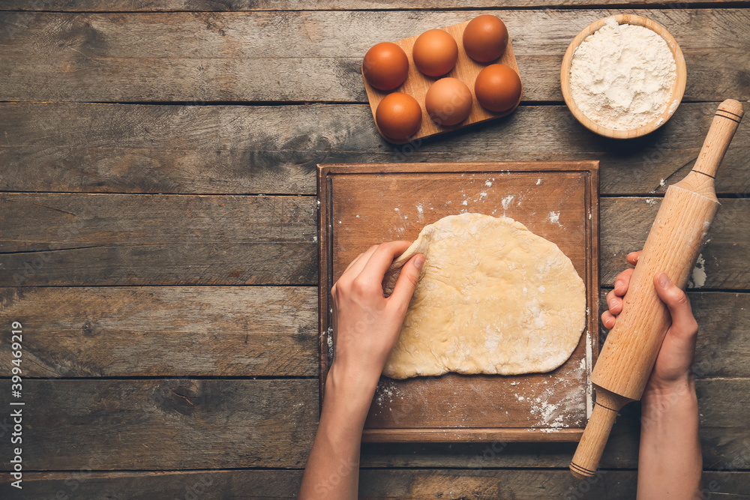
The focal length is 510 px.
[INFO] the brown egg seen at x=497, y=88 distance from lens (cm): 49.3
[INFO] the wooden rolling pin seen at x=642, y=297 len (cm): 35.8
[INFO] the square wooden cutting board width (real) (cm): 29.5
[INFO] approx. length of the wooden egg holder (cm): 15.8
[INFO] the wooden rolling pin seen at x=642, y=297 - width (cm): 4.8
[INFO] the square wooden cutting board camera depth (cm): 51.4
